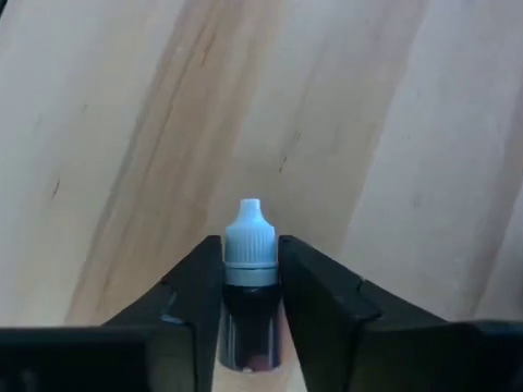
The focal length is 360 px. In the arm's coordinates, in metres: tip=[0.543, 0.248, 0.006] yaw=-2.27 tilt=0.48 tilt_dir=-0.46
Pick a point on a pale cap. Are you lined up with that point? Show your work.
Pale cap: at (248, 271)
Where the gripper would land: (257, 255)
Offset right in the picture ≈ -0.002 m
Offset up in the picture ≈ -0.003 m
Picture right, in the arm's axes = (cos(yaw), sin(yaw)) = (cos(-2.27), sin(-2.27)) = (-0.644, -0.765)
Picture up, in the arm's axes = (-sin(yaw), cos(yaw)) = (0.765, -0.644)
Move = offset right × picture right + offset up × picture up = -0.002 × (-0.644, -0.765) + (-0.003) × (0.765, -0.644) = (-0.001, 0.003) m
Goal = tip + move = (0.543, 0.248) + (-0.001, 0.003) = (0.542, 0.251) m
Length of the move = √((-0.001)² + 0.003²) = 0.003 m
Lined up (within 0.02 m)? 0.003 < 0.02, so yes
